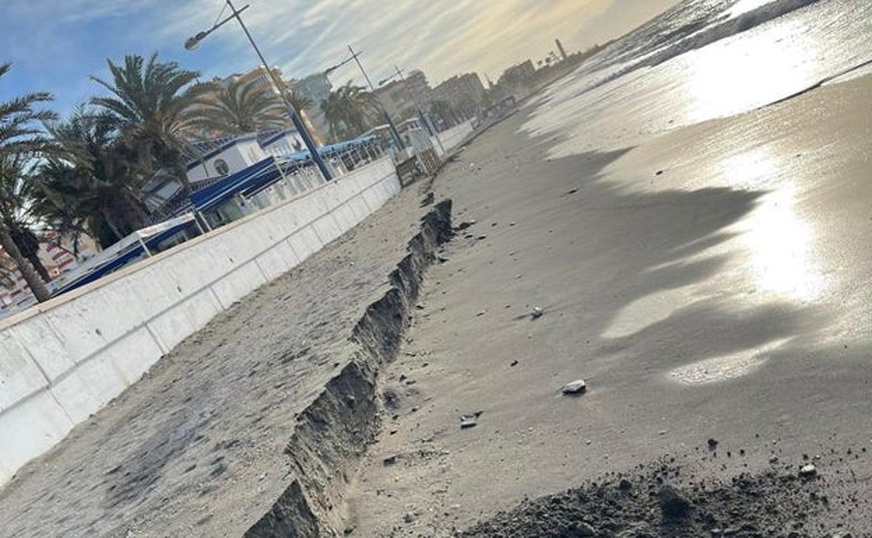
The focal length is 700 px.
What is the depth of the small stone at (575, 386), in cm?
540.2
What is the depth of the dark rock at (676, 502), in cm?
350.2
